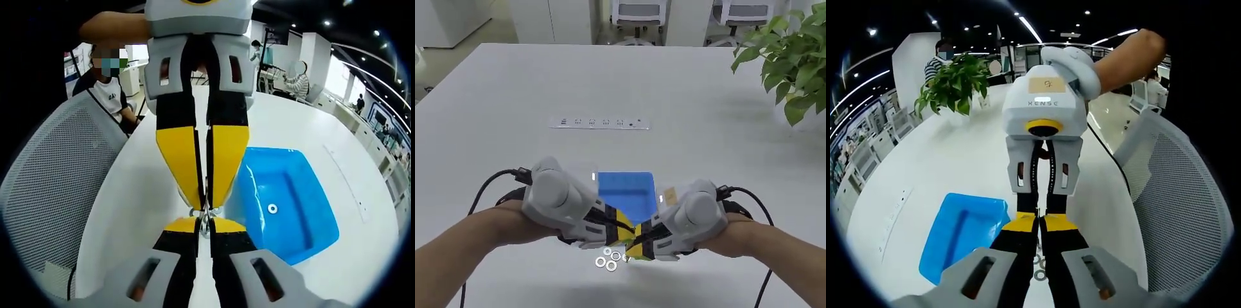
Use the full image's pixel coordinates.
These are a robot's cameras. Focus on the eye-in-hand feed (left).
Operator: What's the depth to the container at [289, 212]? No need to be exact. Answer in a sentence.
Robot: In this image, the depth of the container at [289, 212] is roughly 17 cm.
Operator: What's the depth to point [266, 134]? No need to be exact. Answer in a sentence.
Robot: In this image, the depth of point [266, 134] is roughly 33 cm.
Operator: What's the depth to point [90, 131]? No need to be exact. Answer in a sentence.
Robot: In this image, the depth of point [90, 131] is roughly 19 cm.
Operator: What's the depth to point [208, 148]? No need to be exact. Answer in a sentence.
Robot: In this image, the depth of point [208, 148] is roughly 7 cm.
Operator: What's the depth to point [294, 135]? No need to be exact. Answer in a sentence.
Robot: In this image, the depth of point [294, 135] is roughly 35 cm.
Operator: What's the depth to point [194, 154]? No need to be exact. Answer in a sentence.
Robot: In this image, the depth of point [194, 154] is roughly 7 cm.
